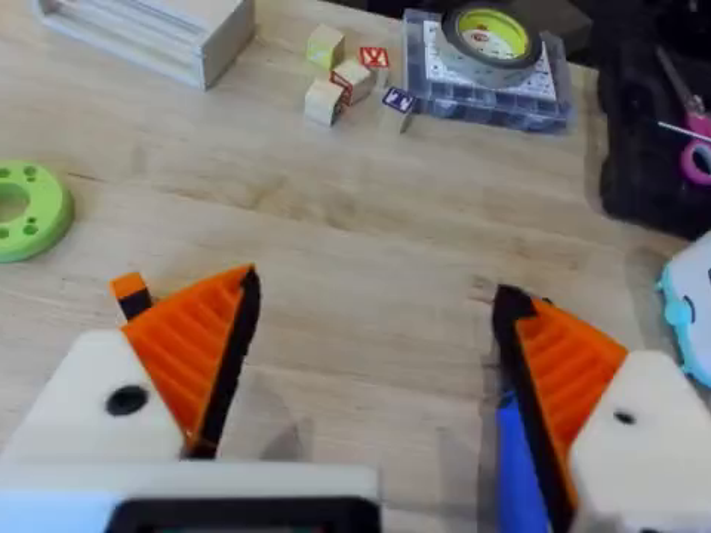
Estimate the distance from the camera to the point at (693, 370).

46.8 centimeters.

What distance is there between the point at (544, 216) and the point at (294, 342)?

28.7 centimeters.

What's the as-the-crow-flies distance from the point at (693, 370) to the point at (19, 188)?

58.7 centimeters.

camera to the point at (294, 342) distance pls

43.7 centimeters.

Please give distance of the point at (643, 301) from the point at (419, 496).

29.2 centimeters.

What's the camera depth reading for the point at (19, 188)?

44.1 centimeters.

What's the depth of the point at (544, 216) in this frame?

54.5 centimeters.

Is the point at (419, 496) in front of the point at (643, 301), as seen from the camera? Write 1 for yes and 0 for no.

1

